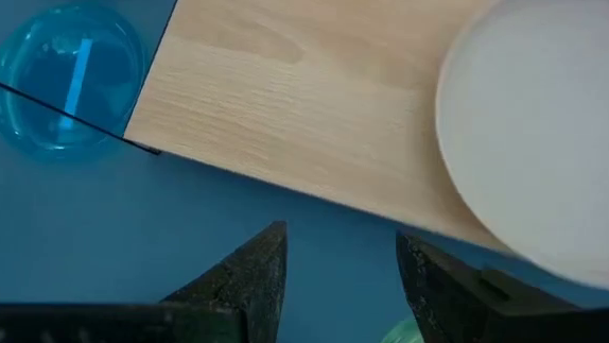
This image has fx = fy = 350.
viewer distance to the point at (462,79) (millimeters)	239
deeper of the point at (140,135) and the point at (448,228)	point at (140,135)
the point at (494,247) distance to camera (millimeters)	226
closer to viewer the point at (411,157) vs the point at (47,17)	point at (411,157)
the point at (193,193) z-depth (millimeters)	301
